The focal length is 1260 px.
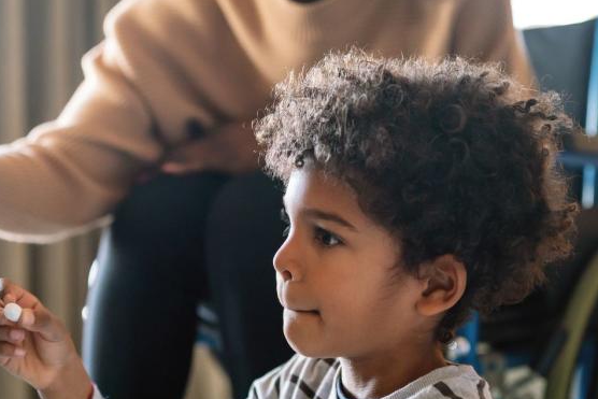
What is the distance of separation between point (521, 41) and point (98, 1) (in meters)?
1.14

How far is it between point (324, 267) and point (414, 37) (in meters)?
0.70

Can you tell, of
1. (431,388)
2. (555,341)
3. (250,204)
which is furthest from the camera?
(555,341)

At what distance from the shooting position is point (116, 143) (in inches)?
61.6

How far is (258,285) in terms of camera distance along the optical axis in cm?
134

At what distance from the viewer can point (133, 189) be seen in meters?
1.49

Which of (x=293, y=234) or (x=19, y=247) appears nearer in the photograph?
(x=293, y=234)

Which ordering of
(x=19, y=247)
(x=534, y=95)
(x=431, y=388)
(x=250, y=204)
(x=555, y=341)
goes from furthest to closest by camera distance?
(x=19, y=247) → (x=555, y=341) → (x=250, y=204) → (x=534, y=95) → (x=431, y=388)

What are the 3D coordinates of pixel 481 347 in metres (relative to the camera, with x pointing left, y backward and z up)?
(-0.23, -1.57, -0.18)

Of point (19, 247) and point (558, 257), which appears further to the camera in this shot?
point (19, 247)

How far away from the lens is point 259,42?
1612 millimetres

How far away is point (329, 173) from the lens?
93cm

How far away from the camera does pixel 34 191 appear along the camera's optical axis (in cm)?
146

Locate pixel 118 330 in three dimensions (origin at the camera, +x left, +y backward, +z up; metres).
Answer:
(0.20, -1.41, -0.15)

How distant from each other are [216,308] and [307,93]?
1.52 ft

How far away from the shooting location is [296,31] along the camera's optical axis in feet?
5.18

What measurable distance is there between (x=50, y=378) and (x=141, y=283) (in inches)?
19.2

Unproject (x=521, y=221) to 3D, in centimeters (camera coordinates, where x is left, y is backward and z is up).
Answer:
(-17, -97, -2)

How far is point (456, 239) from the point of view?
0.94 metres

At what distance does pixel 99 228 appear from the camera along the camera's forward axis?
2461 millimetres

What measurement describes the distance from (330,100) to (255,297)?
0.43 m

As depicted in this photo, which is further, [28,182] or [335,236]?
[28,182]

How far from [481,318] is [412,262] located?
60cm
